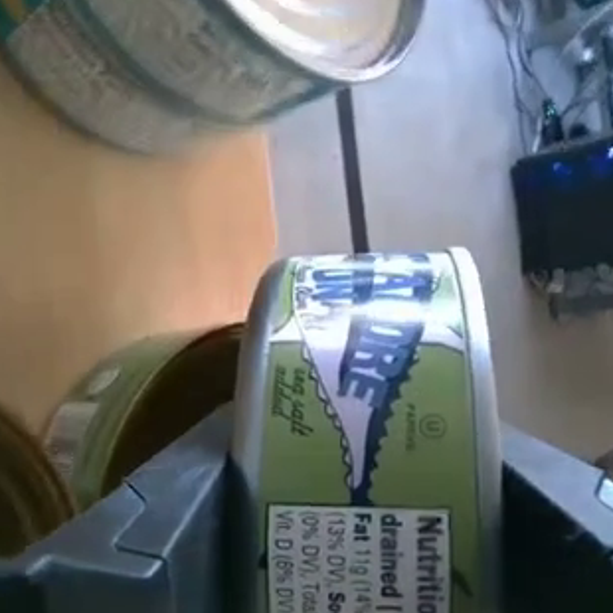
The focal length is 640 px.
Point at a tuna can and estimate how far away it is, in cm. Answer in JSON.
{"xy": [364, 453], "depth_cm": 7.6}
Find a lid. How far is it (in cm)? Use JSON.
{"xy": [333, 10], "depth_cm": 12.7}
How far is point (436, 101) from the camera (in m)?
2.283
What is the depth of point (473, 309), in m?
0.085
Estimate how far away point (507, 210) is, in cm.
262.0
